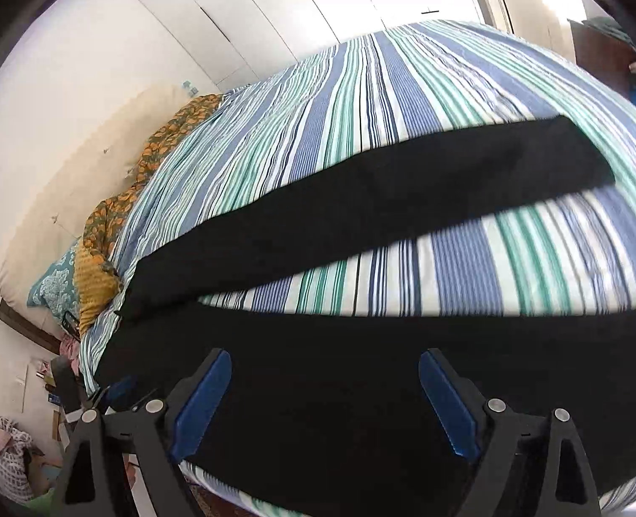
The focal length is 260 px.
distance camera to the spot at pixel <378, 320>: 20 cm
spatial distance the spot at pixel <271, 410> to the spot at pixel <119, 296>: 68 cm
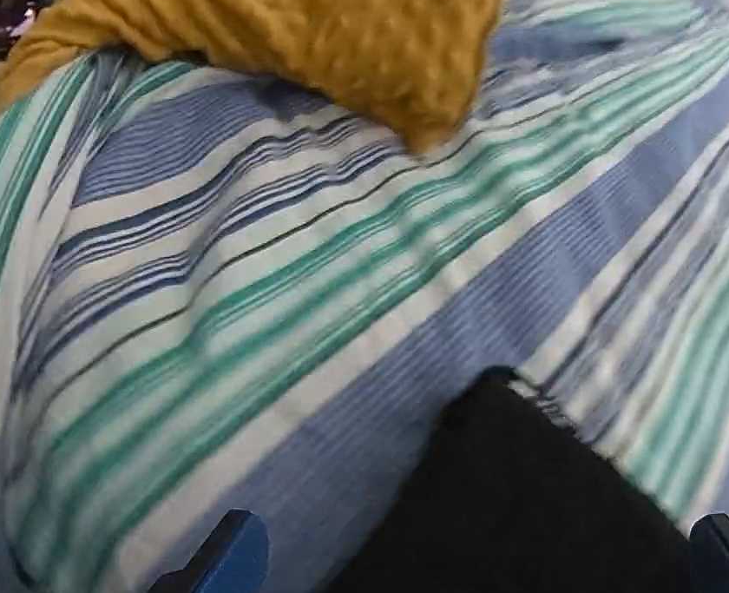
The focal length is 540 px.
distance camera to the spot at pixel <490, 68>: 41 cm
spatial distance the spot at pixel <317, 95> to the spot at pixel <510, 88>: 17 cm
